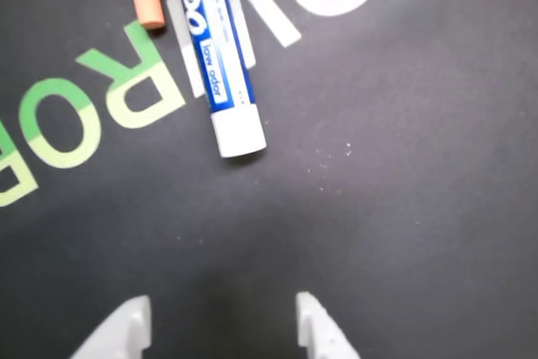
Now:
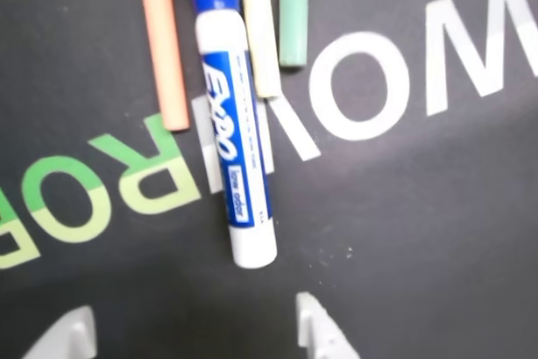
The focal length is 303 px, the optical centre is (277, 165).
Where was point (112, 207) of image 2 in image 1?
[102, 125]
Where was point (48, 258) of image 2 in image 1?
[45, 188]
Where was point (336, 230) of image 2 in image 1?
[331, 124]
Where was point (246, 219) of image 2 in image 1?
[225, 99]
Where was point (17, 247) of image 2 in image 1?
[17, 181]
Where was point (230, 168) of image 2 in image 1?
[202, 43]
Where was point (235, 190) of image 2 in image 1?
[209, 67]
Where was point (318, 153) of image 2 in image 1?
[298, 36]
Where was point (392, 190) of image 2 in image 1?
[385, 68]
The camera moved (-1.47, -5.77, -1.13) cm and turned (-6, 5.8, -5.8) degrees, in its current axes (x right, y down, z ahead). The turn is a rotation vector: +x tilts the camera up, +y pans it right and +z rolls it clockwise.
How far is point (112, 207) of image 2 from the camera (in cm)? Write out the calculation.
In image 1: (102, 125)
Lens distortion: small
With the camera's turn undone = (102, 125) rotated by (6, -5.8, 5.8) degrees = (61, 67)
Disparity in y = 67 − 207 = -140 px
Pixels from centre = 67 − 165 = -98 px
Depth = (focal length × move down − pixels from centre × move ahead) ÷ disparity = (303 × (-5.77) − (-98) × (-1.13)) ÷ (-140) = (-1748.31 − 110.74) ÷ (-140) = -1859.05 ÷ (-140) = 13.3 cm
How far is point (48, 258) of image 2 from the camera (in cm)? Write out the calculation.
In image 1: (45, 188)
Lens distortion: small
With the camera's turn undone = (45, 188) rotated by (6, -5.8, 5.8) degrees = (-8, 130)
Disparity in y = 130 − 258 = -128 px
Pixels from centre = 130 − 165 = -35 px
Depth = (focal length × move down − pixels from centre × move ahead) ÷ disparity = (303 × (-5.77) − (-35) × (-1.13)) ÷ (-128) = (-1748.31 − 39.55) ÷ (-128) = -1787.86 ÷ (-128) = 14.0 cm
